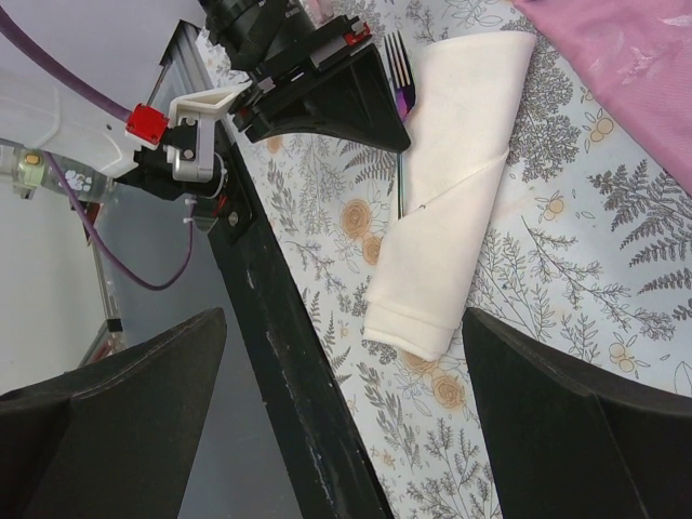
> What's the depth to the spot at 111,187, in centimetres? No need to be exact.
94 cm
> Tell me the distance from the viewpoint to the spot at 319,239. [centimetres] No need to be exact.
47 cm
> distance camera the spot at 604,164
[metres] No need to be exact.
0.28 m
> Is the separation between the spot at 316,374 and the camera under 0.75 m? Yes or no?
Yes
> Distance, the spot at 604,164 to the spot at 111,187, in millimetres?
962 mm
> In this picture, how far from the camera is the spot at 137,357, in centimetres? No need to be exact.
10 cm
